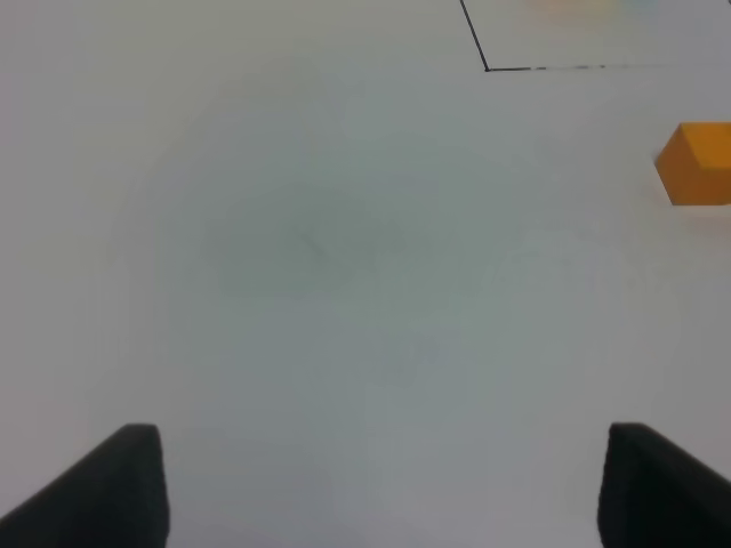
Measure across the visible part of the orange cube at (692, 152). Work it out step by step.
Real size ≈ 5.2 cm
Edges: (692, 122), (692, 204)
Size in the image = 204 - 122 = 82 px
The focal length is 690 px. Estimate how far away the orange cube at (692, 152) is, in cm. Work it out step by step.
Distance from the camera = focal length * real size / size in the image = 690 * 5.2 / 82 = 43.8 cm
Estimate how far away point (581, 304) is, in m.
0.394
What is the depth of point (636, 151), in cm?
47.5
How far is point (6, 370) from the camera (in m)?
0.338
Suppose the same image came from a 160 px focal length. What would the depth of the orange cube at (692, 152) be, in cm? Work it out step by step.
Distance from the camera = focal length * real size / size in the image = 160 * 5.2 / 82 = 10.1 cm
